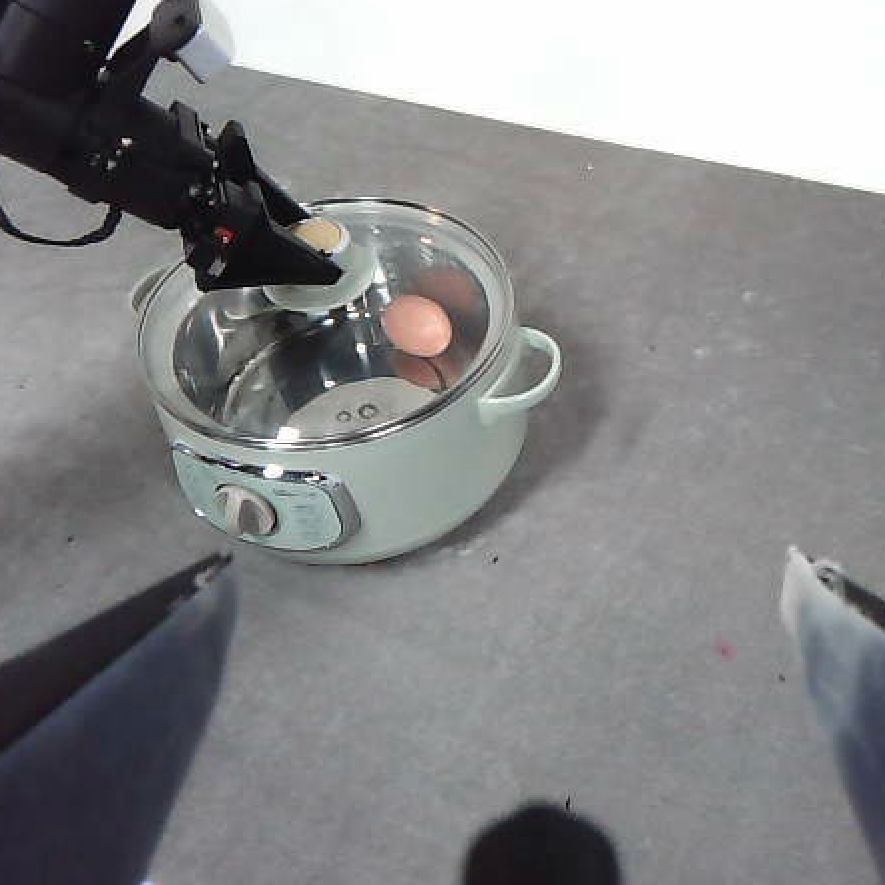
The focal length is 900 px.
Of the knob seen at [246, 515] and the egg seen at [415, 321], which is a longer way from the camera? Answer in a sentence.
Of the knob seen at [246, 515] and the egg seen at [415, 321], the one sitting further away is the egg.
Of the pot seen at [307, 447] and the lid seen at [256, 365], which is a longer way from the camera? Answer in a sentence.
Of the pot seen at [307, 447] and the lid seen at [256, 365], the one sitting further away is the lid.
I'm about to grab the egg seen at [415, 321]. How wide is it? Report lengths in inches. Answer in a sentence.
In reality, the egg seen at [415, 321] is 2.1 inches wide.
